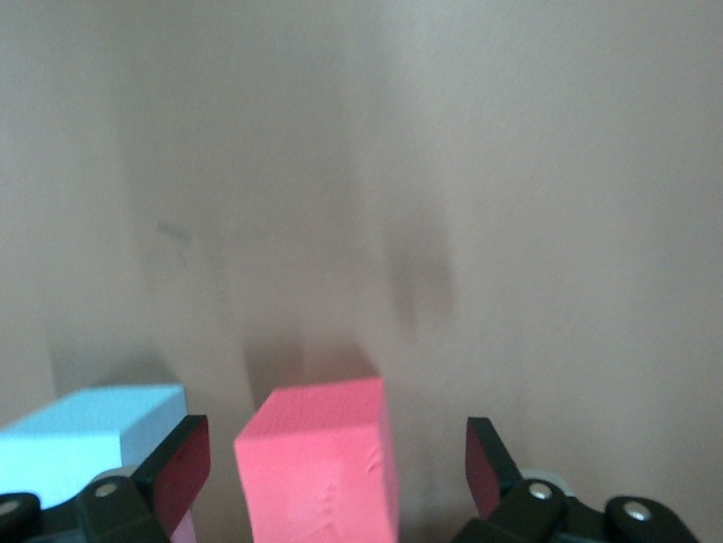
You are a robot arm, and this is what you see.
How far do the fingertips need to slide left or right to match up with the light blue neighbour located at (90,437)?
It's 0.103 meters left.
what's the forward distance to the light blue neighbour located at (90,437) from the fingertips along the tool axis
0.015 meters in the pointing direction.
